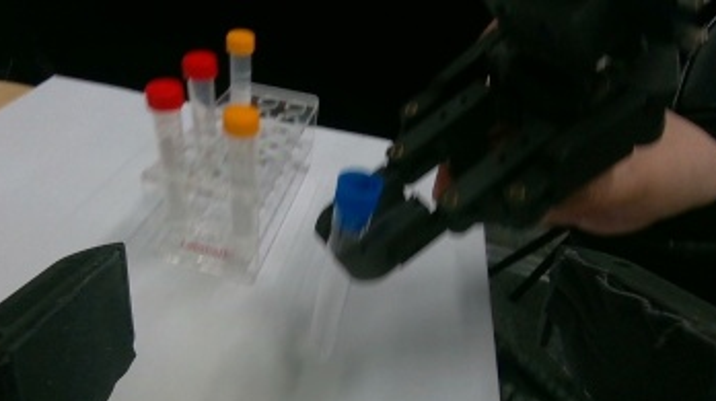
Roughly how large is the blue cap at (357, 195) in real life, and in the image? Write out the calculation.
Physical size ≈ 2.1 cm
Endpoints: (351, 228), (362, 172)
Apparent size = √((362 − 351)² + (228 − 172)²) = 57 px
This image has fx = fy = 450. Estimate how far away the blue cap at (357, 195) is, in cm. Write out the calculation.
Distance = focal length × physical size / apparent size = 450 × 2.1 / 57 = 16.6 cm
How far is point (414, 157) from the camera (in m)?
0.19
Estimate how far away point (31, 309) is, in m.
0.06
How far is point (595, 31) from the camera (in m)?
0.14
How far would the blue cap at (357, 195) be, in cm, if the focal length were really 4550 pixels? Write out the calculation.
Distance = focal length × physical size / apparent size = 4550 × 2.1 / 57 = 167.6 cm
